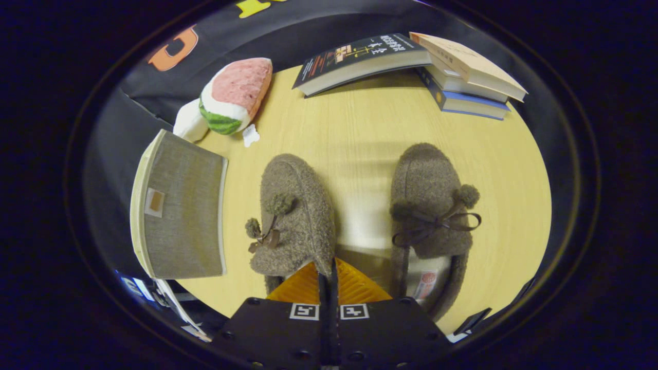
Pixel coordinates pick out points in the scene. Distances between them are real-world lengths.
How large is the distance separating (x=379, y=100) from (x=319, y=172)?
7.35 inches

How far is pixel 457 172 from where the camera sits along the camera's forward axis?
0.577 feet

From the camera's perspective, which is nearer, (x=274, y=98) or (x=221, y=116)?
(x=221, y=116)

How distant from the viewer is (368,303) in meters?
0.064

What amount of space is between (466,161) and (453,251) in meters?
0.153

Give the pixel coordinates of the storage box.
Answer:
(180,208)

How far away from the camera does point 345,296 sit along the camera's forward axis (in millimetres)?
80

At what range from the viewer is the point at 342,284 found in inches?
3.76

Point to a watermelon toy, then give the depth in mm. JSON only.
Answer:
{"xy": [234, 95], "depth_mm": 226}

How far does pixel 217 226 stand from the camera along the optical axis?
0.247 m

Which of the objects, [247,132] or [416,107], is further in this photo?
[247,132]

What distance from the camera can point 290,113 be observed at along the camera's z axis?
0.295m

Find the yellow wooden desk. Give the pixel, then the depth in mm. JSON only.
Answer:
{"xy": [360, 128], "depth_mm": 241}

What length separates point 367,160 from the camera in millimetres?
220

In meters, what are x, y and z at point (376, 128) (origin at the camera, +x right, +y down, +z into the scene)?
(0.065, -0.104, 0.233)

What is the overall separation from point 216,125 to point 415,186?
343 mm

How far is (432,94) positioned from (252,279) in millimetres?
493

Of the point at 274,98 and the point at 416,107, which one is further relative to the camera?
the point at 274,98

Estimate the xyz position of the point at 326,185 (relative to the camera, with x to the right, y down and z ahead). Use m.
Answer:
(-0.010, -0.004, 0.224)

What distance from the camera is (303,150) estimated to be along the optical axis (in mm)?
256
